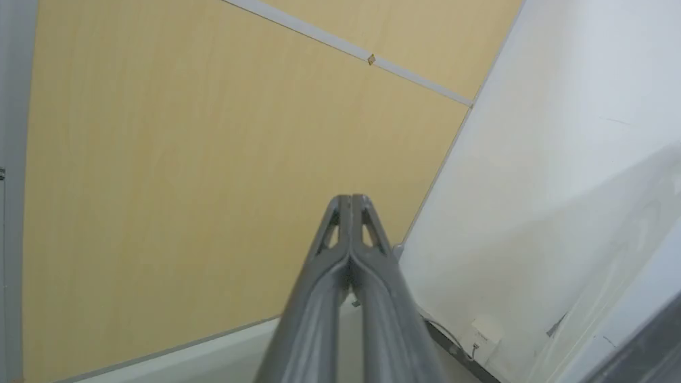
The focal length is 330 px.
The front-to-back separation from the spot at (x=107, y=57) back to the wood-panel wall at (x=163, y=152) is 4 inches.
Of the spot at (x=642, y=349) and the spot at (x=194, y=62), nearest the camera position is the spot at (x=642, y=349).
Measured from the camera, the spot at (x=439, y=212) is 45 inches away.
From where the picture was taken, the spot at (x=437, y=158) is about 41 inches away.
Between the spot at (x=437, y=158) and the wood-panel wall at (x=163, y=152), the distance is 31 inches.
Judging by eye, the spot at (x=460, y=268) is 43 inches from the camera.
The spot at (x=598, y=230) has a depth from the camera of 33 inches.
The spot at (x=642, y=349) and the spot at (x=194, y=62) sit about 28 inches from each other.
